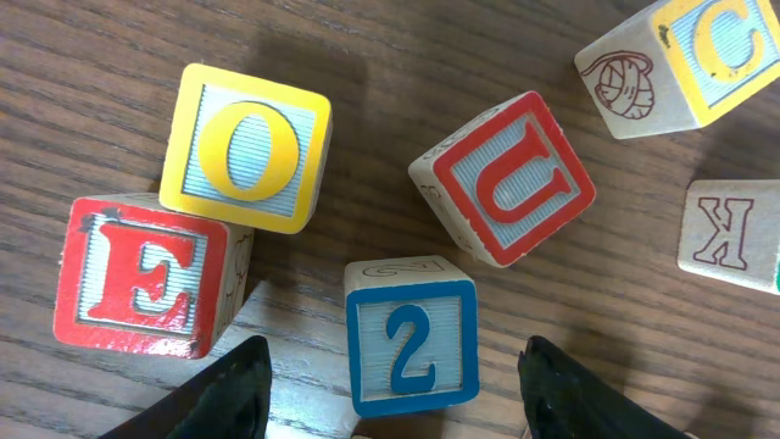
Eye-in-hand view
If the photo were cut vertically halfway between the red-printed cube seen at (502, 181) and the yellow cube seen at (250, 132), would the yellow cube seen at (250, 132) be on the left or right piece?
left

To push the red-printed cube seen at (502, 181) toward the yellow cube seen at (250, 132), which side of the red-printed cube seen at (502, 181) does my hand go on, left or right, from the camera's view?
right

